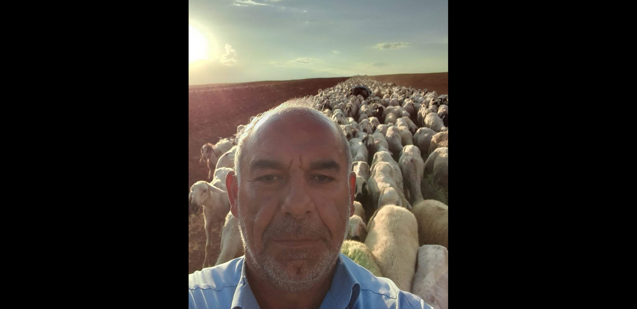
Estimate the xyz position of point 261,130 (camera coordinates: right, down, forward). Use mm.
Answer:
(-296, -125, 1949)

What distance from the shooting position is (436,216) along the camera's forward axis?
494cm

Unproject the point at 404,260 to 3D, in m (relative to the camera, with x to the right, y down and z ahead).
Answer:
(0.89, 1.10, 3.87)

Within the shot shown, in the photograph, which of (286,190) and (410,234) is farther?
(410,234)

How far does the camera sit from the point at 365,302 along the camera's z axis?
2059mm

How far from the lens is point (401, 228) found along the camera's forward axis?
14.2 feet

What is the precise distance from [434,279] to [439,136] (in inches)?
191

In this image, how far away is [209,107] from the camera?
338 cm

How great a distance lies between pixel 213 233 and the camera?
5.49 meters

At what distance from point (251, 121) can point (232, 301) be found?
0.99 meters

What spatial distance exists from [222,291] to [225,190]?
146 inches

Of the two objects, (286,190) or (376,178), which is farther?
(376,178)

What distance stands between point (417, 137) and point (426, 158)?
0.76 metres

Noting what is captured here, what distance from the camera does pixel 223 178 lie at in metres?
5.85

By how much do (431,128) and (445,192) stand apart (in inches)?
120

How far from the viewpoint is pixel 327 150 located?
1920mm

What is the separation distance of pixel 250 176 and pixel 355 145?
18.3ft

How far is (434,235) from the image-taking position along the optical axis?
4.81 m

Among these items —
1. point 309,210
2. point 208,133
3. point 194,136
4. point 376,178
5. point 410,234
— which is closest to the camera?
point 309,210

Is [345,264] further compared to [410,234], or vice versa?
[410,234]

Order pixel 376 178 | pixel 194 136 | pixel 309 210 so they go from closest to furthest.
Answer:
pixel 309 210 < pixel 194 136 < pixel 376 178

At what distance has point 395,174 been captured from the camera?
6.54 m

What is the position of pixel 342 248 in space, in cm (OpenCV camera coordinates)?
(23, 87, 347)
